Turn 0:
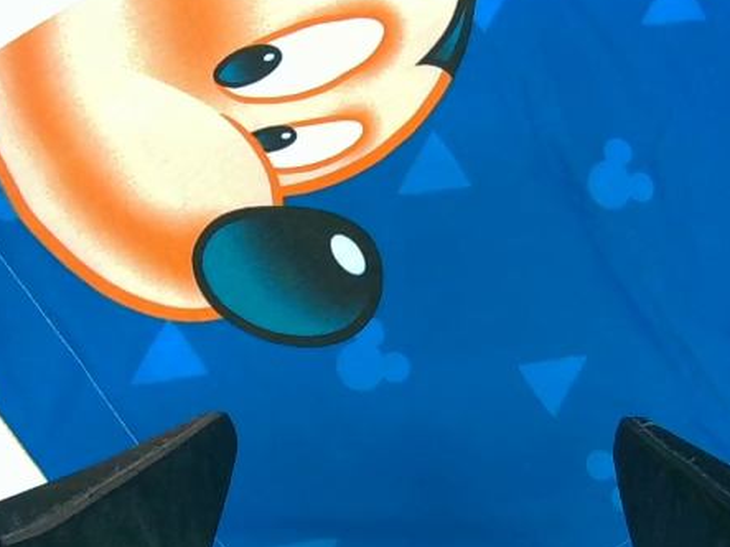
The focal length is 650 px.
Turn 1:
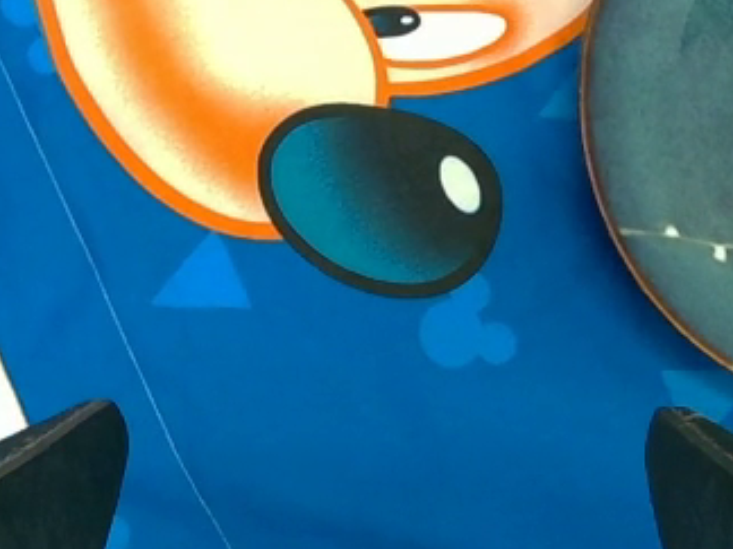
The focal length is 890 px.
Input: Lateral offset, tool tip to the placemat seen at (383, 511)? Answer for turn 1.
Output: 0.3 inches to the left
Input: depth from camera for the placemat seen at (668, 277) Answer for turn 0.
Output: approximately 13.0 inches
